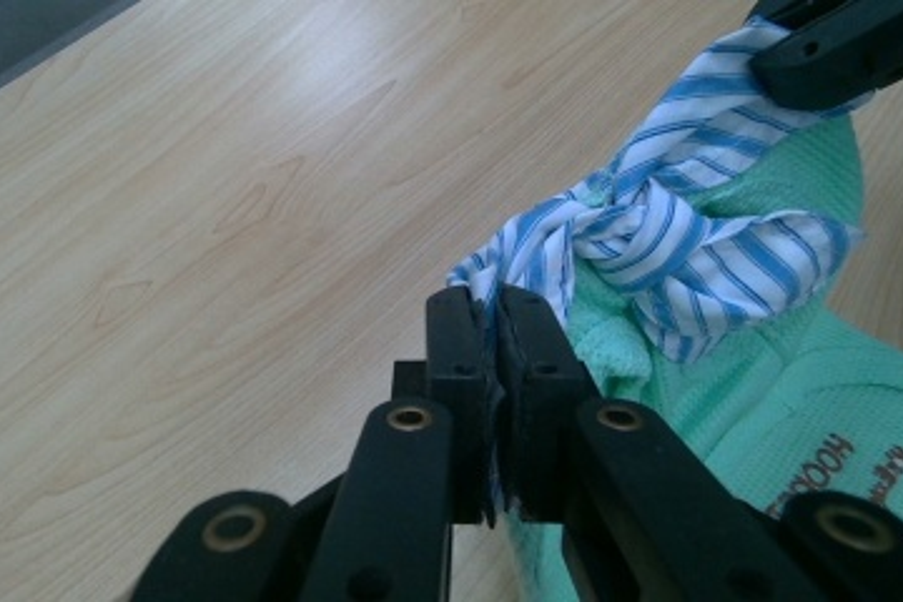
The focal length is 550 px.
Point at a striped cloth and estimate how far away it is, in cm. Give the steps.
Pixel: (708, 274)
Edges: (623, 151), (767, 318)
Span in pixels = sqrt((767 - 623)^2 + (318 - 151)^2) = 221 px
Actual span ≈ 4.5 cm
Distance from the camera = focal length * actual span / span in pixels = 550 * 4.5 / 221 = 11.2 cm
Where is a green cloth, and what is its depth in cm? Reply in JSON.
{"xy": [808, 407], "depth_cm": 20.8}
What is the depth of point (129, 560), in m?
0.202
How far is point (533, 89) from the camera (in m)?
0.297
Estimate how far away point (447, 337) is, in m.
0.085
